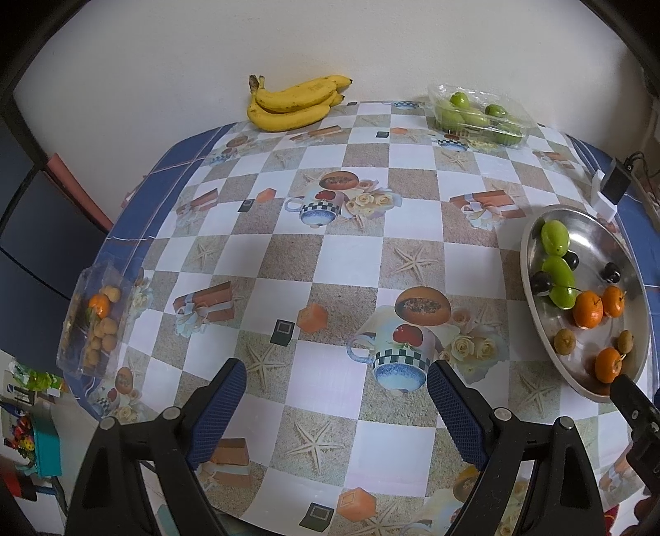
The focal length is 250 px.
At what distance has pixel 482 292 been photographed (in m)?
0.22

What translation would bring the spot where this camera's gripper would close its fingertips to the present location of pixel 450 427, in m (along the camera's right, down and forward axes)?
(0.045, 0.019, -0.050)

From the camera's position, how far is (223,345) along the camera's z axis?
244 millimetres

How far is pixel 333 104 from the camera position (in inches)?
17.11

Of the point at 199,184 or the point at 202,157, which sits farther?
the point at 202,157

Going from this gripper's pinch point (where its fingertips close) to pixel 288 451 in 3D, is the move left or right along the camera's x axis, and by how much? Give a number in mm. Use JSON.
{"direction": "left", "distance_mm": 39}

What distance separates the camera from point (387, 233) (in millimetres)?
266

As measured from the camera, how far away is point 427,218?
0.27 m

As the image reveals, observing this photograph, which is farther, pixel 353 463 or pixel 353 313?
pixel 353 313

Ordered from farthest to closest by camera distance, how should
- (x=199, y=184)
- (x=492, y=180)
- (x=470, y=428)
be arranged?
(x=199, y=184)
(x=492, y=180)
(x=470, y=428)

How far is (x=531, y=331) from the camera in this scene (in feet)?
0.62

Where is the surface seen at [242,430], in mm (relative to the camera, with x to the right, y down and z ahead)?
(-86, 131, 200)

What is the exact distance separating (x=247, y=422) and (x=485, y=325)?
0.24 m

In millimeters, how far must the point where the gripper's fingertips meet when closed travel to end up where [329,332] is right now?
99

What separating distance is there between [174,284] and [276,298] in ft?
0.54

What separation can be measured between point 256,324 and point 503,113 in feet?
1.76

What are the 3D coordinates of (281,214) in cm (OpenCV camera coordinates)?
(-6.7, -9.7, 31.0)

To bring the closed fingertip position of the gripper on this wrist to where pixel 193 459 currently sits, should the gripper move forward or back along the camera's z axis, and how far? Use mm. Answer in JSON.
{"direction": "back", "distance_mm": 78}

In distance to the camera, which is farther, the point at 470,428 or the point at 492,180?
the point at 492,180

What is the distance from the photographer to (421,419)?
0.18m

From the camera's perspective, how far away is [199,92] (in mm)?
428

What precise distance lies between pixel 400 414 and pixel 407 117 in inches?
18.40

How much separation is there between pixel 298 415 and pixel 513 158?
1.510ft

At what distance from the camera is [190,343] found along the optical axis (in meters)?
0.25

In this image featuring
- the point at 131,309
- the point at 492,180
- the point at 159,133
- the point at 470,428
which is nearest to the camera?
the point at 470,428

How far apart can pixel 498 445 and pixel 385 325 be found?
0.560 feet

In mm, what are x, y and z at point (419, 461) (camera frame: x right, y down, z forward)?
(69, 139, 163)
